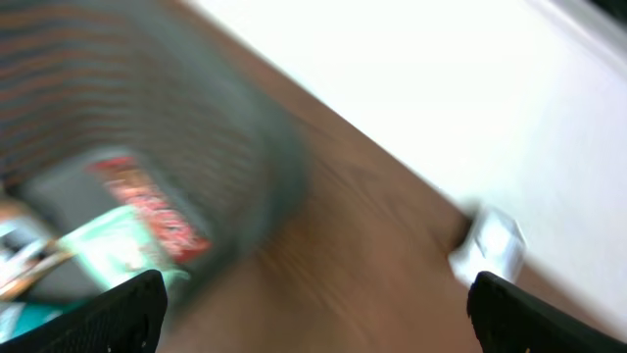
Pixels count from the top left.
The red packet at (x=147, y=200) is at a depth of 0.442 metres.
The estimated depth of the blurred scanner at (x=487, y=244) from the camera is 0.557 metres.
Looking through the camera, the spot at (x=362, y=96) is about 0.600 metres away.
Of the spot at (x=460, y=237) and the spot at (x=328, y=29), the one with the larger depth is the spot at (x=460, y=237).
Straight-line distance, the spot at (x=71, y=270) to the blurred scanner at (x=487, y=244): 0.621 metres.
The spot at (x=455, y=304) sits 0.549 metres from the camera.
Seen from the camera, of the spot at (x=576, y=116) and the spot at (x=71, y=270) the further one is the spot at (x=576, y=116).
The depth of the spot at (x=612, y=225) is 0.592 metres.
